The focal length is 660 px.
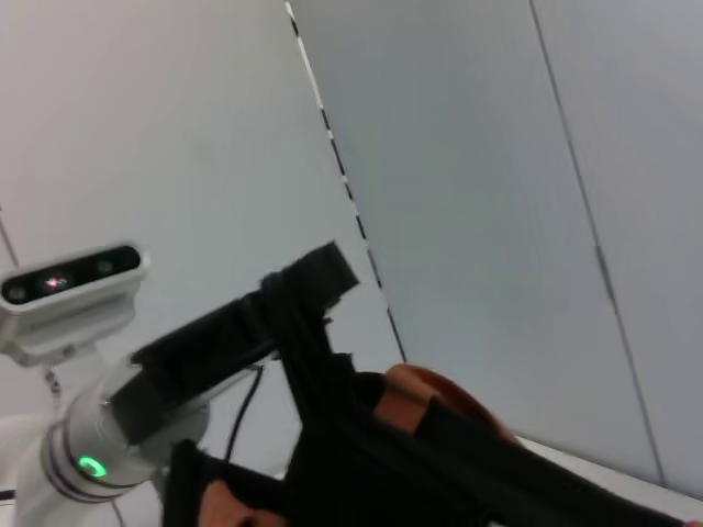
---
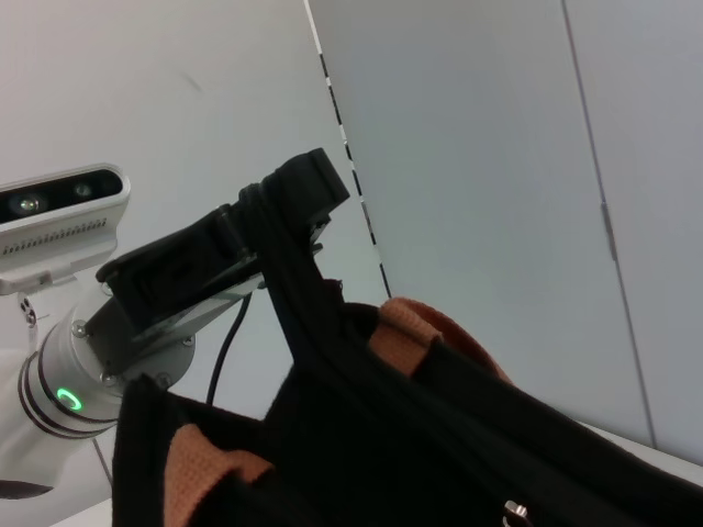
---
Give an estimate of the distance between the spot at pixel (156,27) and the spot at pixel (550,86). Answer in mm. 469 mm
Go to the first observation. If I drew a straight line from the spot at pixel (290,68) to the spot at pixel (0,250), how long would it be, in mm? 424 mm
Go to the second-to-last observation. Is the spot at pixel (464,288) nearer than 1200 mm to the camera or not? yes
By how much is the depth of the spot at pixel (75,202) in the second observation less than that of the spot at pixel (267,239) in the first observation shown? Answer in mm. 593 mm
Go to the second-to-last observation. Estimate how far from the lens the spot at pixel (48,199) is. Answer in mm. 775 mm
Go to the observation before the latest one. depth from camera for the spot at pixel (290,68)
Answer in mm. 902 mm
